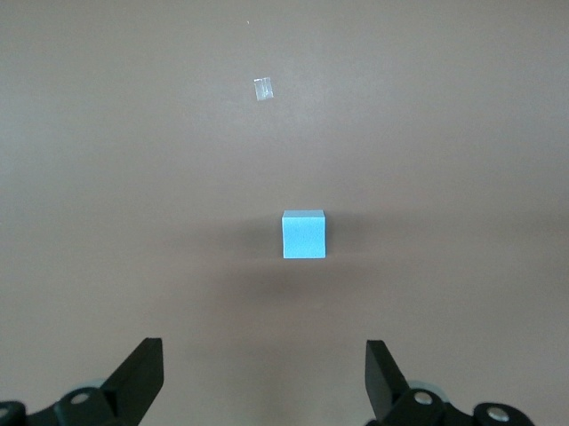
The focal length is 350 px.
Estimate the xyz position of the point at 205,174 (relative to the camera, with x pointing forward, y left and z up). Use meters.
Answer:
(0.533, 0.126, 0.066)

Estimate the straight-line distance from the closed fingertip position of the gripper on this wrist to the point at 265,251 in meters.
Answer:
0.39

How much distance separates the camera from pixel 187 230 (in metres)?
0.55

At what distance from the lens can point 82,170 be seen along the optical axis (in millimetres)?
537

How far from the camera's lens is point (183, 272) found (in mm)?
568

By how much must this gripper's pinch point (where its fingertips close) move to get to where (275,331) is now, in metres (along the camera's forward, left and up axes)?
(0.422, 0.010, -0.133)

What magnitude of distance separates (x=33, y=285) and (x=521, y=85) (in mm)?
834

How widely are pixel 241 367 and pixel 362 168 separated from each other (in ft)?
1.31

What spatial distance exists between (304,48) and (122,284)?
0.47 m

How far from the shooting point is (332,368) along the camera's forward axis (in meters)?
0.60

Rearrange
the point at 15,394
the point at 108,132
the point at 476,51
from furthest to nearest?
the point at 15,394
the point at 108,132
the point at 476,51

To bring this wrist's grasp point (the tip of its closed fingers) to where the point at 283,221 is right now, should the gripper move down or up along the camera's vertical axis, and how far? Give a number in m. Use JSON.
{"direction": "up", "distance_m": 0.056}

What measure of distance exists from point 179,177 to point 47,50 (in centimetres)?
26.2

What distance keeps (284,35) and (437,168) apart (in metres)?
0.30

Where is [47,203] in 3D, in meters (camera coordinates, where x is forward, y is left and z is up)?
(0.550, 0.386, 0.021)

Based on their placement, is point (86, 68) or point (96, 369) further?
point (96, 369)

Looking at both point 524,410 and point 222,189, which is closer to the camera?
point 222,189

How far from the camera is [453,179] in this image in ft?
1.72

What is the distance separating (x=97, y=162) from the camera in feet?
1.75

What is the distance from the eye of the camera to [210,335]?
23.28 inches

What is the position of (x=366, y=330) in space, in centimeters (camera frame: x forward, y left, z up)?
(58.1, -13.4, -19.3)

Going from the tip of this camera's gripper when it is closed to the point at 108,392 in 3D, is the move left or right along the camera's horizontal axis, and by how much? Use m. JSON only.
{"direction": "left", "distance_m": 0.049}

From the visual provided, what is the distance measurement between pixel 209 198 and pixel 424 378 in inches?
18.91

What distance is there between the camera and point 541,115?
0.50 m

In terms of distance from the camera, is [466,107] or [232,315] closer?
[466,107]

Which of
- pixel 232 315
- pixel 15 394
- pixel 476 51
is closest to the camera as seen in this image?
pixel 476 51

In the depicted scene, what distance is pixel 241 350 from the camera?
0.60m
